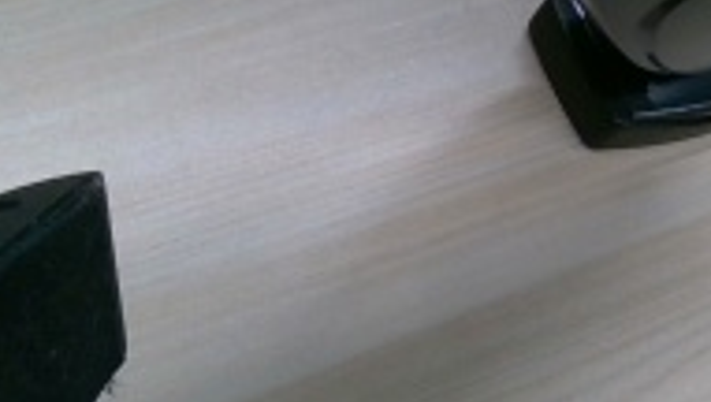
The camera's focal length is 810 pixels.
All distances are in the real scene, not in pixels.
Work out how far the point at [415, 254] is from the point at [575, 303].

4.3 centimeters

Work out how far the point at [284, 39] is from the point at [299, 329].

7.8 centimeters

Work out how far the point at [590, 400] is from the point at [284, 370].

7.4 centimeters

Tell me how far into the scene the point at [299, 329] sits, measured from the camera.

19.0 centimeters

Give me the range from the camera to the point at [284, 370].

18.7 centimeters

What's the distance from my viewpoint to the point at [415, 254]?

20.1 centimeters

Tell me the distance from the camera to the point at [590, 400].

19.3 centimeters

